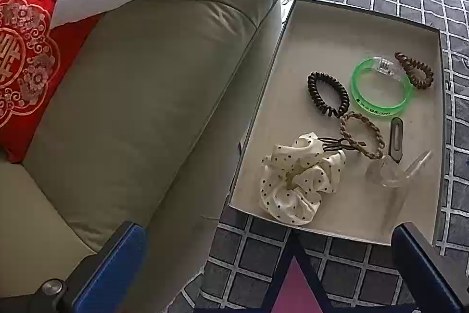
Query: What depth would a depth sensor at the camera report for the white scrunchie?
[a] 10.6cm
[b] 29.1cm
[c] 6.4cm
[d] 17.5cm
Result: b
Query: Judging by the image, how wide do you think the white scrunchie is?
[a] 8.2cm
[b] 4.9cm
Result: a
